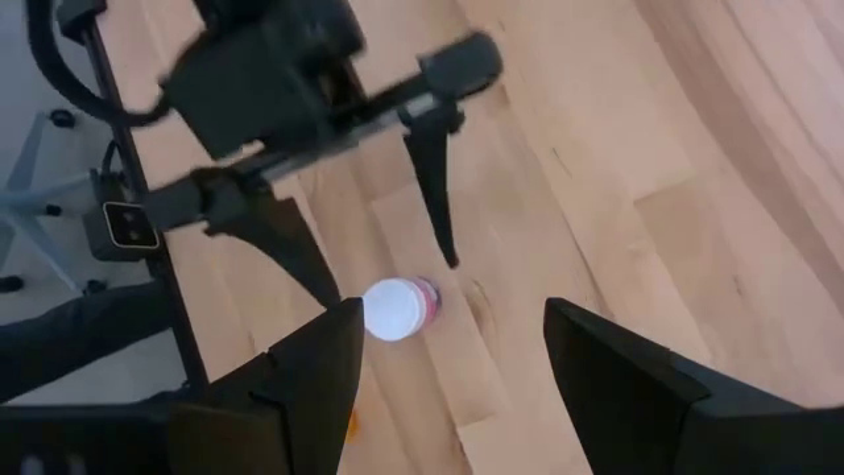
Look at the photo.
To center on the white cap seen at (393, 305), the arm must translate left.
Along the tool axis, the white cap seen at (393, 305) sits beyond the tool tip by 139 millimetres.
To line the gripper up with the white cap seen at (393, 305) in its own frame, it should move 26 millimetres left and 76 millimetres down.
